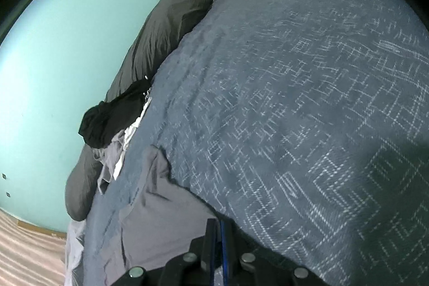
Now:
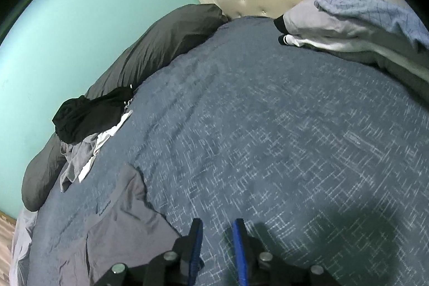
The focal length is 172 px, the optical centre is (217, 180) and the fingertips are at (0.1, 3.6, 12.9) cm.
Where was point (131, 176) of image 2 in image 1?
[153, 156]
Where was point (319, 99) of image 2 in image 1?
[334, 18]
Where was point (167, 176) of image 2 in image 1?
[187, 144]
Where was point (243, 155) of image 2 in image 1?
[265, 95]
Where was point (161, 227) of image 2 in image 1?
[187, 202]
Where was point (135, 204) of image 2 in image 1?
[159, 183]
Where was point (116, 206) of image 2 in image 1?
[143, 191]
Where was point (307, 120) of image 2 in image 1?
[329, 39]
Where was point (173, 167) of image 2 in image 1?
[192, 133]
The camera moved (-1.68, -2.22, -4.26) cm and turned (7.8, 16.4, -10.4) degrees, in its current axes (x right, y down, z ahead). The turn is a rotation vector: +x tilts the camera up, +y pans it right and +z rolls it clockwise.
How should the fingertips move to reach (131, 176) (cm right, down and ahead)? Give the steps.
In image 1: (153, 156)
Lens distortion: too large to triangulate
Depth by eye ≈ 27.3 cm
Right of the camera ≈ -15.1 cm
Down from the camera ≈ -0.8 cm
From the fingertips = (right, down, depth) − fingertips = (-15.1, -0.8, 27.3) − (0.1, 3.6, 12.9) = (-15.2, -4.4, 14.4) cm
Between the fingers? no
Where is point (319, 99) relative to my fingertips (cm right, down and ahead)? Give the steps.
In image 1: (334, 18)
Lens distortion: too large to triangulate
Depth by eye ≈ 17.2 cm
Right of the camera ≈ 13.0 cm
Down from the camera ≈ -10.4 cm
From the fingertips = (right, down, depth) − fingertips = (13.0, -10.4, 17.2) − (0.1, 3.6, 12.9) = (12.9, -14.0, 4.3) cm
Between the fingers? no
